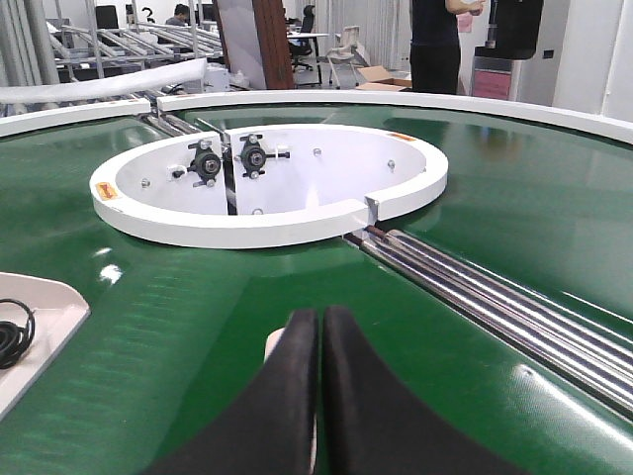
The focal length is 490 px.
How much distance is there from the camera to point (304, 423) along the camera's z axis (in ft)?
0.240

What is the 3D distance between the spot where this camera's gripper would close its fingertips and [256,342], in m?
0.377

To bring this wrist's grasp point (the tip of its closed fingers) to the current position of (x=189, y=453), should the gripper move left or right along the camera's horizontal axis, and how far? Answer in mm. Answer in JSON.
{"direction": "left", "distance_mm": 16}

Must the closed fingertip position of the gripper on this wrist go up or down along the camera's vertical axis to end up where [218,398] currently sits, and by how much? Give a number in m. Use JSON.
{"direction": "down", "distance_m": 0.120}

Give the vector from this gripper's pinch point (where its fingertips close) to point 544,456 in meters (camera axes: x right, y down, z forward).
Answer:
(0.165, 0.141, 0.236)

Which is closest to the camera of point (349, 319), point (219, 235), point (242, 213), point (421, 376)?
point (349, 319)

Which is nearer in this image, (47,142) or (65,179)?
(65,179)

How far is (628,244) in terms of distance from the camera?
67.2cm

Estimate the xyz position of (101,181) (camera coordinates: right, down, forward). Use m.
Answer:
(-0.353, -0.064, 0.808)

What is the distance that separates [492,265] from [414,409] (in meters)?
0.589

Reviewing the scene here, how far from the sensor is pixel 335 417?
90 mm

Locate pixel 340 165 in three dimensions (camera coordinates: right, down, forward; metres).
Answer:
(0.058, -0.132, 1.171)

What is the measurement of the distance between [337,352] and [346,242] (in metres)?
0.588

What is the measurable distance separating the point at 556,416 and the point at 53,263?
591mm

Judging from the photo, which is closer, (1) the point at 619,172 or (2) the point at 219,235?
(2) the point at 219,235

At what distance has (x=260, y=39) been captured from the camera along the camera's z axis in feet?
6.714

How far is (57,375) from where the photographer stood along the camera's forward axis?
0.443m

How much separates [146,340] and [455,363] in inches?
11.73

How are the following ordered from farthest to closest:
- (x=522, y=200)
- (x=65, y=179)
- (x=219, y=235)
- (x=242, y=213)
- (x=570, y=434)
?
(x=242, y=213), (x=65, y=179), (x=522, y=200), (x=219, y=235), (x=570, y=434)

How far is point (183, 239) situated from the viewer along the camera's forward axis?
66.1cm

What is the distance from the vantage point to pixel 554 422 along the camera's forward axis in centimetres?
38.6

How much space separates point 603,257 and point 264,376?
67.0 centimetres

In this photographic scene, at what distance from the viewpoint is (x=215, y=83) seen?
2.052 meters

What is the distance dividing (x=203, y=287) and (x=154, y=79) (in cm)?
159.0

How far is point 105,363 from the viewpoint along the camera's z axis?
456 mm

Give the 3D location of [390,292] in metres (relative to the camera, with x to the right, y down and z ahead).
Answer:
(0.085, 0.083, 0.564)
